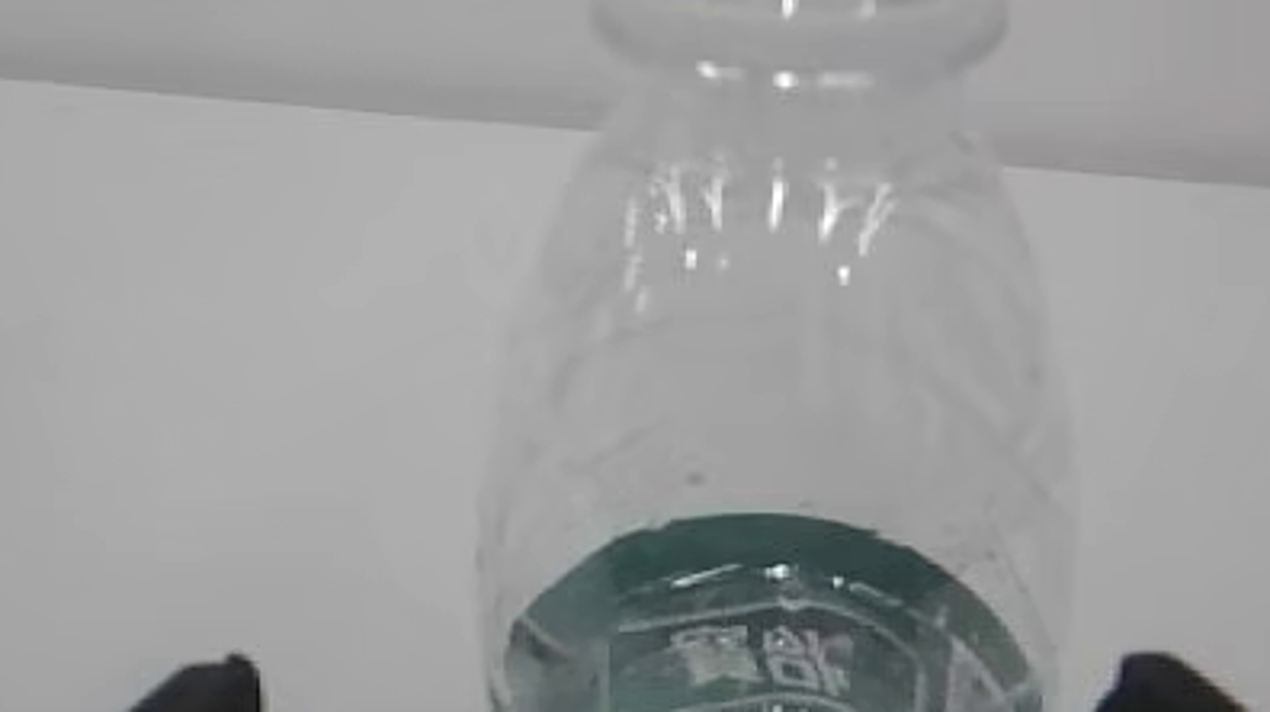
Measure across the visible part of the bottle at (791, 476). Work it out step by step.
Physical span ≈ 12.1 cm
Endpoints: (489, 476), (1063, 476)
Span in the image = 1063 − 489 = 574 px
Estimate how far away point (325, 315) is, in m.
0.386
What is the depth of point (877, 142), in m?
0.470
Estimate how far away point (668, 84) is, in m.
0.479
